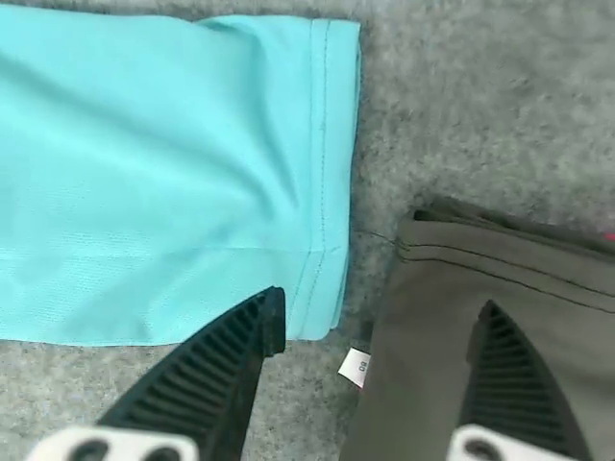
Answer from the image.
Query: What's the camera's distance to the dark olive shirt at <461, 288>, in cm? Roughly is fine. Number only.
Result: 18
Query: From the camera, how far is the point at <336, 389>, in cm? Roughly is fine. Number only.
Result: 23
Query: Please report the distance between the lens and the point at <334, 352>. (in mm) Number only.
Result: 222
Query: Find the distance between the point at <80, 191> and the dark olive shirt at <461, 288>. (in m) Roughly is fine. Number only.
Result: 0.17
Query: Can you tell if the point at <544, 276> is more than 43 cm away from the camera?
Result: No.
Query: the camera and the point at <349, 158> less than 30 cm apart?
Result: Yes.
